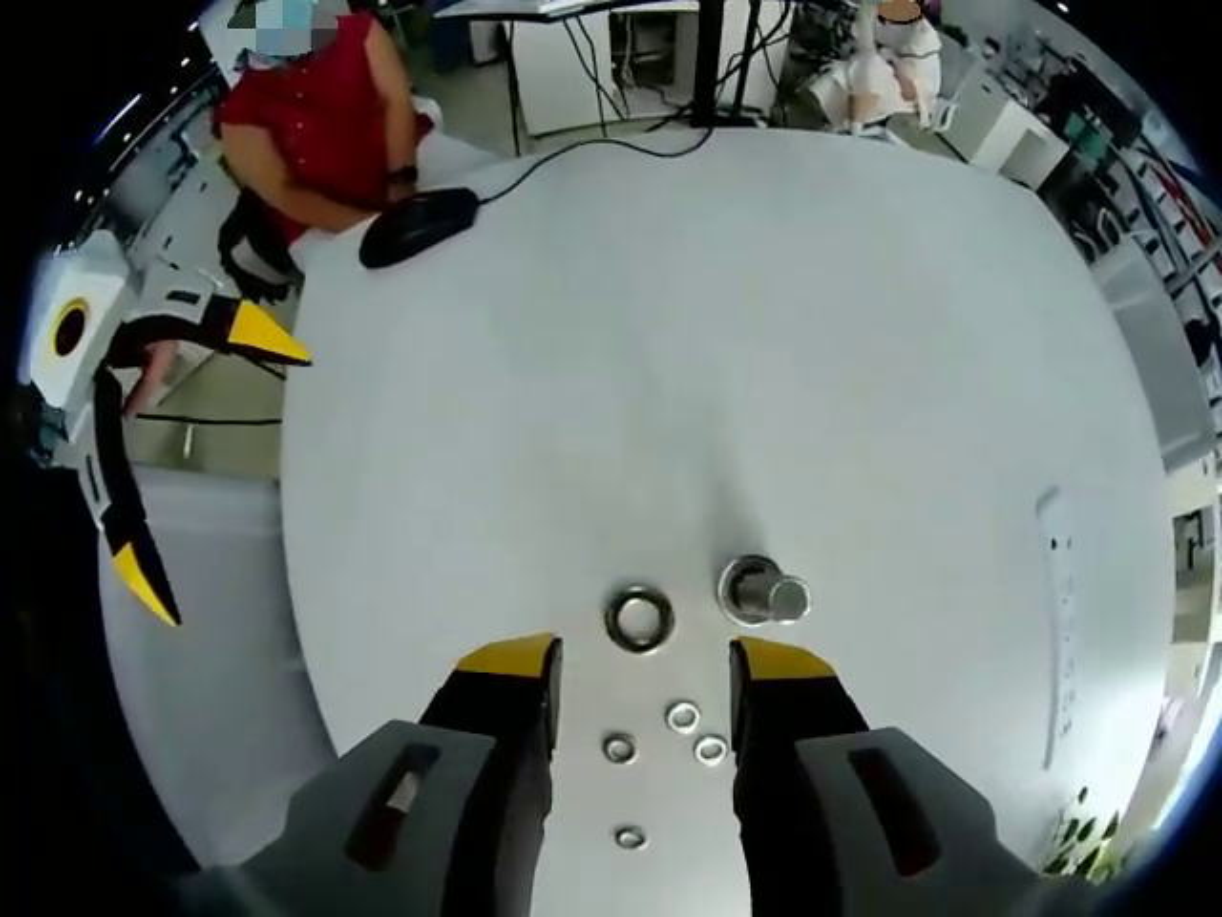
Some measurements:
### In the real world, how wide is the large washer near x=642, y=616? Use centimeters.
about 3.5 cm

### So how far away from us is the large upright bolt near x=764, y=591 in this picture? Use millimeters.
about 147 mm

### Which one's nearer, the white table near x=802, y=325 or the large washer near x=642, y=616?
the large washer

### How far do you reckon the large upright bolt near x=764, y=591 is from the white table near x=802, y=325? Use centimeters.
about 18.0 cm

